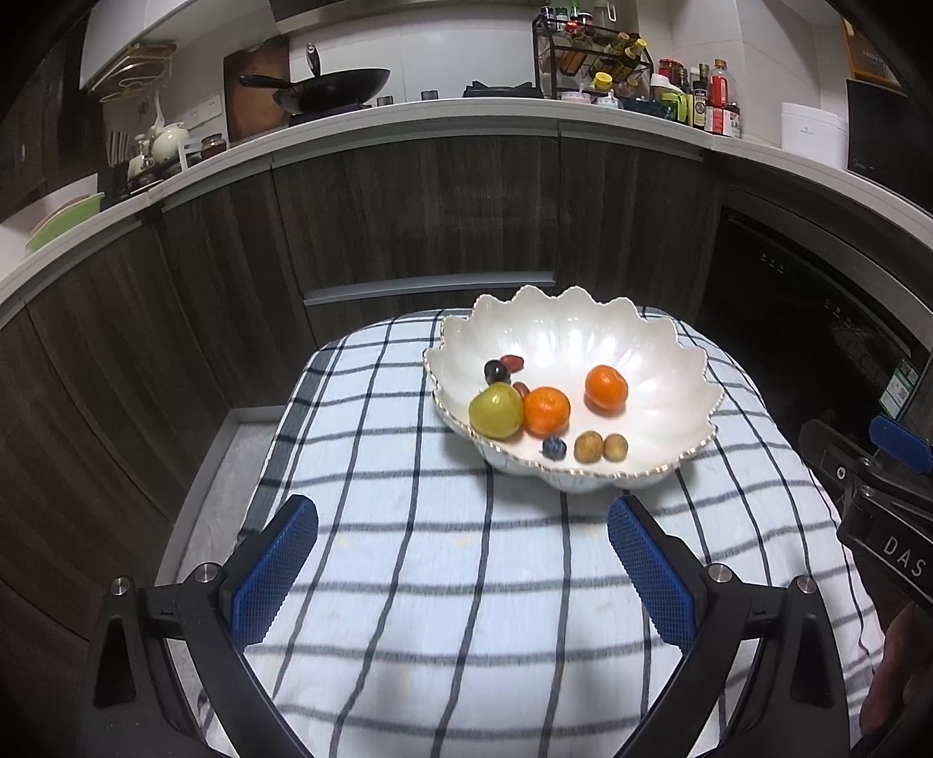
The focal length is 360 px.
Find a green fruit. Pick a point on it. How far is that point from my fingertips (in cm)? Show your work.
Where the fingertips would meet: at (461, 490), depth ≈ 13.1 cm
Green fruit: at (497, 411), depth ≈ 29.6 cm
Forward = object depth − fingertip depth = 29.6 − 13.1 = 16.5 cm
Right of the fingertips ≈ 3.0 cm
Down from the fingertips ≈ -2.3 cm
Total distance = √(forward² + right² + down²) = √(16.5² + 3.0² + (-2.3)²) = 16.9 cm
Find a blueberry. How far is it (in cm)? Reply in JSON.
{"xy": [552, 448], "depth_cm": 29.5}
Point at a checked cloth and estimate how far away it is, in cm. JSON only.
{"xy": [461, 609], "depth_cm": 21.3}
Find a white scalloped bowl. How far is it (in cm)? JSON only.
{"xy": [561, 335], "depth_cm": 42.1}
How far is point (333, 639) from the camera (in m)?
0.192
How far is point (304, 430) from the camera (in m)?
0.346
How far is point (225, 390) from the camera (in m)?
0.937
